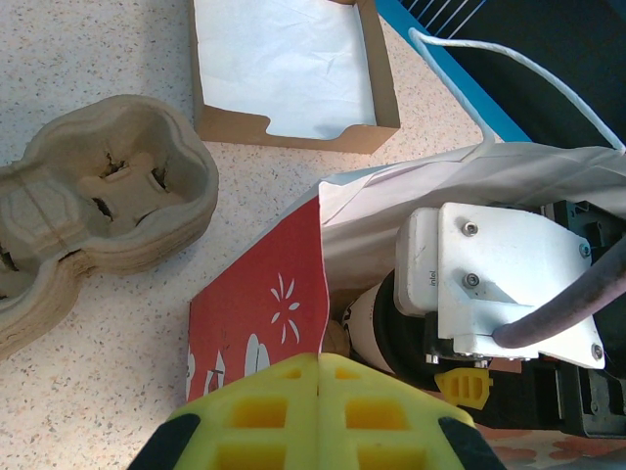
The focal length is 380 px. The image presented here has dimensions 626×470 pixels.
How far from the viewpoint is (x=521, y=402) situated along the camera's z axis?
0.531ft

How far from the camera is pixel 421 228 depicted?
14.7cm

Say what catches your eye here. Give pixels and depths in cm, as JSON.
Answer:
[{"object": "worktop", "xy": [117, 392], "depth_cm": 28.6}]

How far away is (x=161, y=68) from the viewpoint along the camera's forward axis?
38.0cm

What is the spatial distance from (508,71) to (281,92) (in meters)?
0.366

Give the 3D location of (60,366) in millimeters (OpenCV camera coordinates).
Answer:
(-185, 97, 276)

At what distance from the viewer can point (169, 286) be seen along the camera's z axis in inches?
12.68

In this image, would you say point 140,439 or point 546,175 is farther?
point 140,439

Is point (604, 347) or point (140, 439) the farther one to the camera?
point (140, 439)

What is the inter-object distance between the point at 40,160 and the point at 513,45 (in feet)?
1.904

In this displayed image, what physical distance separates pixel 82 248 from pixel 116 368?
0.386 ft

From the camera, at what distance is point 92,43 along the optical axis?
1.179ft

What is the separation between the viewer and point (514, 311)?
12.5 centimetres

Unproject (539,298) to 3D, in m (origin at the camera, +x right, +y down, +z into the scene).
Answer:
(0.081, 0.023, 0.135)

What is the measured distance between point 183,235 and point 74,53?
0.236 m

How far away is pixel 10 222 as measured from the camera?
0.214m

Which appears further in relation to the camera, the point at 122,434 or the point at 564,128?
the point at 564,128

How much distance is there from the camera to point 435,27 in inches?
22.55
